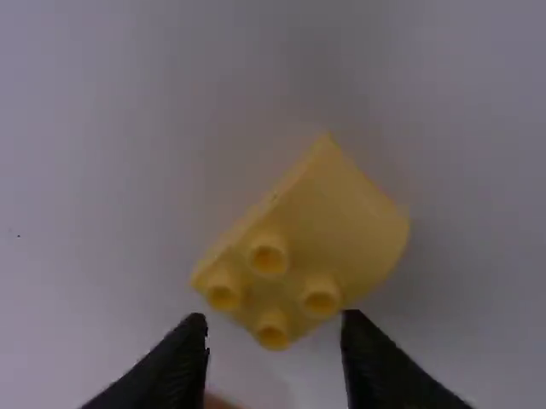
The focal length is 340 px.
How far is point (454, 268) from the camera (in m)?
0.093
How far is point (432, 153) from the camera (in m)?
0.080
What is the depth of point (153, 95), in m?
0.083
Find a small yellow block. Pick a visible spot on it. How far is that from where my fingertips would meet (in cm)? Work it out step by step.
Where the fingertips would meet: pixel (276, 331), depth ≈ 9.5 cm
Small yellow block: pixel (325, 236), depth ≈ 7.5 cm
Forward = object depth − fingertip depth = 7.5 − 9.5 = -2.0 cm
Right of the fingertips ≈ 1.1 cm
Down from the fingertips ≈ -2.9 cm
Straight-line distance = √(forward² + right² + down²) = √((-2.0)² + 1.1² + (-2.9)²) = 3.7 cm
